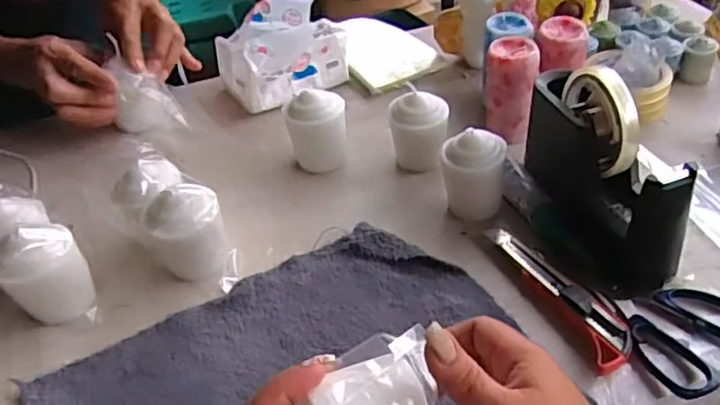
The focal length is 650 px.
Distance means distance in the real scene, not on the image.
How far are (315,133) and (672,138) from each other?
363 millimetres

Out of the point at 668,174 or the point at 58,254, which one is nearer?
the point at 668,174

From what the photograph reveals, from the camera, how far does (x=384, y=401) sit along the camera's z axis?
12.49 inches

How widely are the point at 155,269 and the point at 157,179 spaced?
79mm

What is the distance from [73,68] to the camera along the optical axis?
0.695 metres

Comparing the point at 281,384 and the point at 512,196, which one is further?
the point at 512,196

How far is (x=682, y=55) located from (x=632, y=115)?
0.287 m

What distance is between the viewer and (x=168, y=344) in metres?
0.509

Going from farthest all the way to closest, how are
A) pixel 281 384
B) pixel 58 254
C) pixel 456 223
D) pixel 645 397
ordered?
pixel 456 223 > pixel 58 254 > pixel 645 397 > pixel 281 384

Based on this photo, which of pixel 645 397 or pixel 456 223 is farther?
pixel 456 223

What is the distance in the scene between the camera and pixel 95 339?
52.5cm

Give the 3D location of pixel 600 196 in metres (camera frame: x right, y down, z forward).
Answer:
(0.195, -0.006, 0.509)

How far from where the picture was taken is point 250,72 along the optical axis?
0.722m

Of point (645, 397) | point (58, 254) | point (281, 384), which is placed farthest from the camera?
point (58, 254)

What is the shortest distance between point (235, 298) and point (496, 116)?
312 mm

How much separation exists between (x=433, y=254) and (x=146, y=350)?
233mm

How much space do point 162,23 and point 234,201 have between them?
0.708 feet

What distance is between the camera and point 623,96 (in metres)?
0.471

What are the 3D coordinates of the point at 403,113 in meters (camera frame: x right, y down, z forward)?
(0.043, -0.084, 0.617)

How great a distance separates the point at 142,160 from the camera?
575mm

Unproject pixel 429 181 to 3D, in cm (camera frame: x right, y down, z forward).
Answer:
(6.8, -2.0, 63.0)

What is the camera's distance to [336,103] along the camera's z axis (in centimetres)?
63.6

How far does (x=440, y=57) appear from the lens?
783 mm
